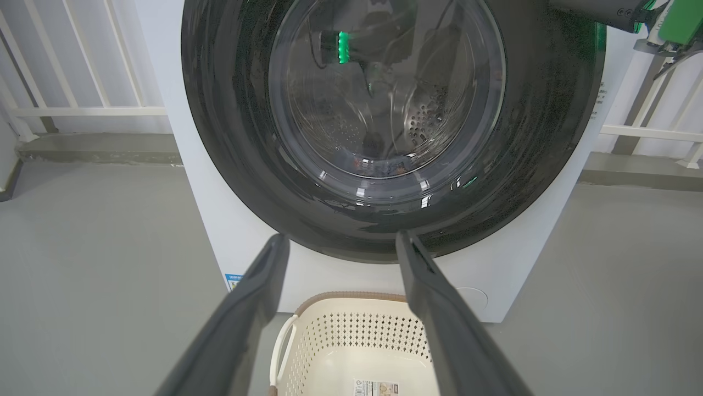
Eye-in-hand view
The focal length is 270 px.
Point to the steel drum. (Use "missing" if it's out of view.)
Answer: x=422, y=115
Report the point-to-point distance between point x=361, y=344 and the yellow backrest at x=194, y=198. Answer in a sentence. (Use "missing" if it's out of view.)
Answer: missing
